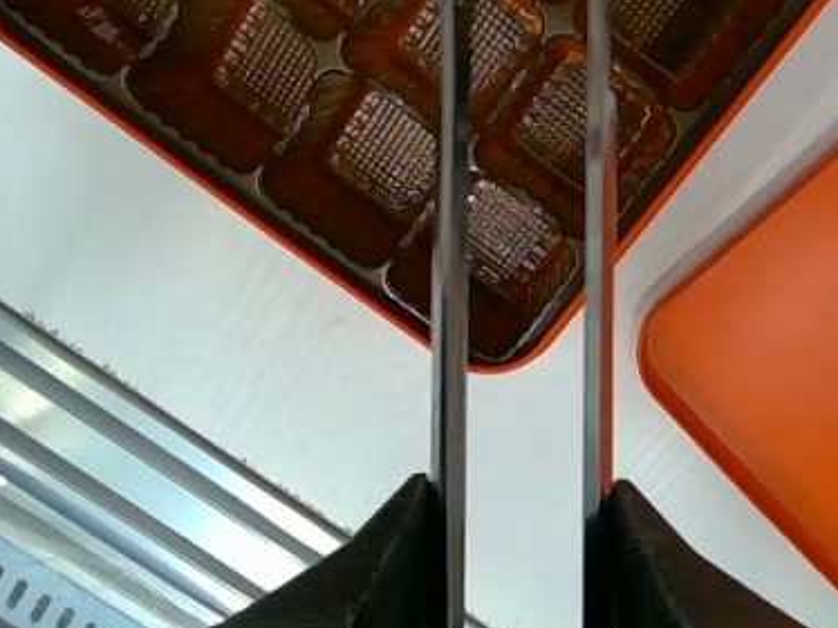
Projected onto the approach axis, the distance from the fingertips to the tray seen at 236,5 comes to 166 mm.
The tray seen at 236,5 lies to the gripper's left.
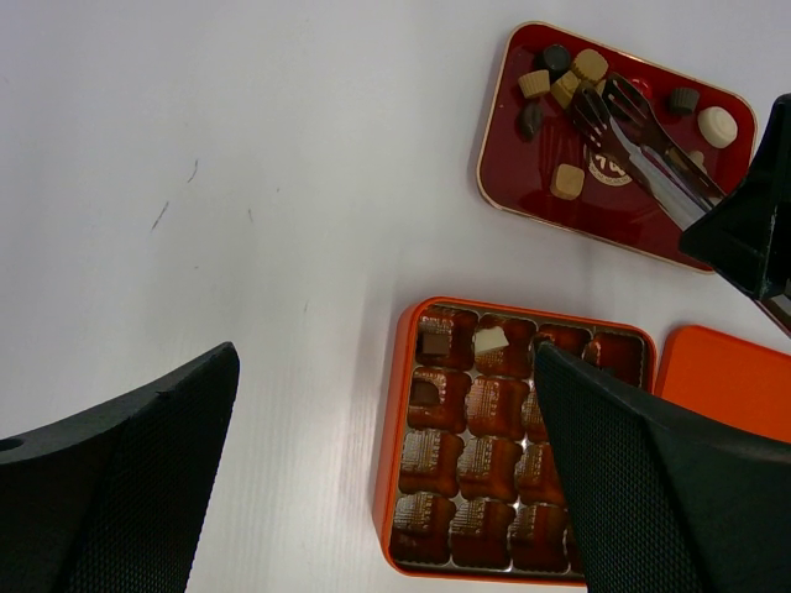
Projected onto the approach axis, the distance from the fingertips to the red tray seen at 613,210 comes to 235 mm.
The red tray seen at 613,210 lies to the gripper's right.
